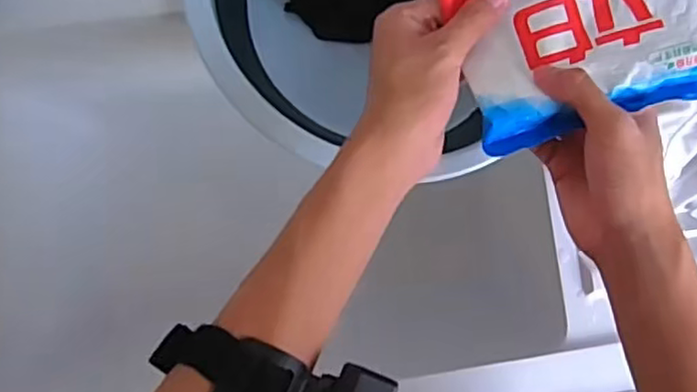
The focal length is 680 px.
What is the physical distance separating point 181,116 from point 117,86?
8.3 cm

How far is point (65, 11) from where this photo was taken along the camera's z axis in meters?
0.691

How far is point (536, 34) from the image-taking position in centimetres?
40.1

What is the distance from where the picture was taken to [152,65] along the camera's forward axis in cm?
78.3

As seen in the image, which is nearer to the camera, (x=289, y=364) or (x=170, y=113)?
(x=289, y=364)

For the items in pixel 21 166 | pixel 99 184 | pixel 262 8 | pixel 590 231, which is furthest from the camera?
pixel 99 184

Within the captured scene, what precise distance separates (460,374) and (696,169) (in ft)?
0.815

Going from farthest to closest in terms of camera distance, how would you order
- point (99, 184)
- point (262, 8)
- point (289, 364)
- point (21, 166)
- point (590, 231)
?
point (99, 184) → point (21, 166) → point (262, 8) → point (590, 231) → point (289, 364)

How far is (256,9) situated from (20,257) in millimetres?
293

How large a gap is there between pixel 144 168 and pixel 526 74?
50.4 centimetres

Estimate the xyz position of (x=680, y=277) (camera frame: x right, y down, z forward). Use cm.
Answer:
(18.3, 4.6, 35.2)

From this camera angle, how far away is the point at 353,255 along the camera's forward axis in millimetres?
376

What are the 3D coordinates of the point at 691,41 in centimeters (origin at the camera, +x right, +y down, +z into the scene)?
(21.0, -9.5, 38.3)

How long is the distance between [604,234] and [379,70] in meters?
0.160

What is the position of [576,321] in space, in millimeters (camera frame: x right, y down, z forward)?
(183, 101, 530)

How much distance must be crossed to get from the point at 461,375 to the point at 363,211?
0.214 meters

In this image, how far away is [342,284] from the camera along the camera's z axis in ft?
1.223

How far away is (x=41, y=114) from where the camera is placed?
2.220ft

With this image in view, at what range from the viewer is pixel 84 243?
0.727 metres

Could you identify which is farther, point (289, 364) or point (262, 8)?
point (262, 8)

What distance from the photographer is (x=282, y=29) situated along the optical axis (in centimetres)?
58.0

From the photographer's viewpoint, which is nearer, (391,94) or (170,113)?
(391,94)

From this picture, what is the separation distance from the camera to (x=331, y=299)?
36.9 centimetres
